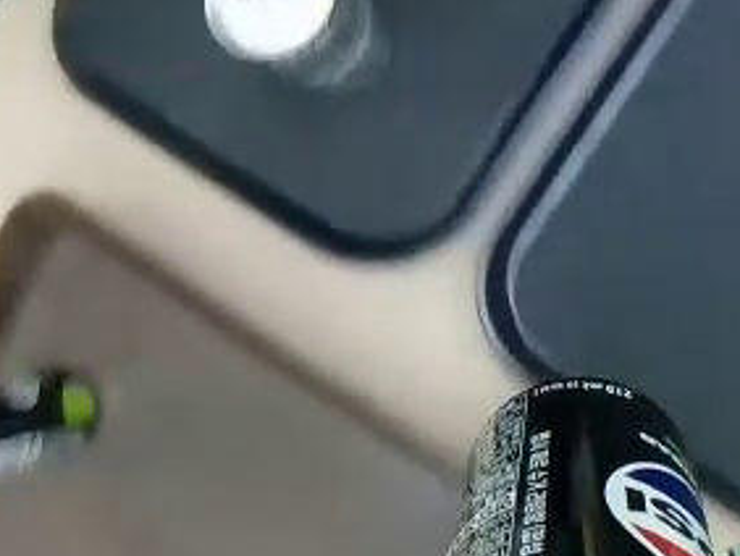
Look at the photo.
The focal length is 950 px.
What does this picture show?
A blurry close view of a pale surface with dark, round-cornered panels or trays and a brownish one, along with a black Pepsi can, a round white-topped object and a partly visible black item with a green end.
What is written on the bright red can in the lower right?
The can is black, with a Pepsi logo.
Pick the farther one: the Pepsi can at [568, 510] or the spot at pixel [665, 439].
spot at pixel [665, 439]
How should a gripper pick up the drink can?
Grip its sides gently to avoid denting it.
